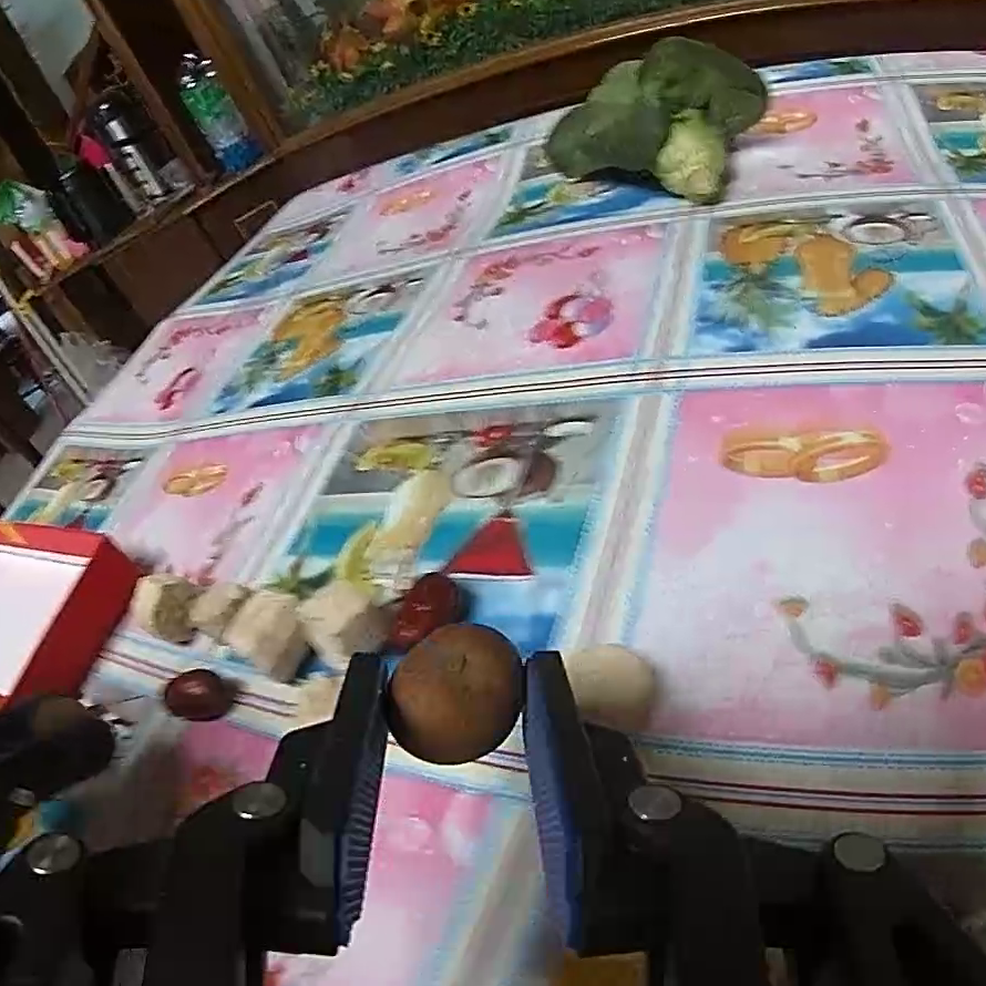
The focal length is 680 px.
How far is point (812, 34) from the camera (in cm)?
81.3
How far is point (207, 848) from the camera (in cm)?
6.7
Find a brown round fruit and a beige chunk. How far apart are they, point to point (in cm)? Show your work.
Brown round fruit: pixel (460, 680), depth ≈ 10.9 cm
Beige chunk: pixel (264, 630), depth ≈ 20.5 cm
Difference across the image ≈ 6.1 cm
Depth difference = 20.5 − 10.9 = 9.6 cm
Total distance = √(difference across the image² + depth difference²) = √(6.1² + 9.6²) = 11.4 cm
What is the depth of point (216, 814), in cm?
7.3
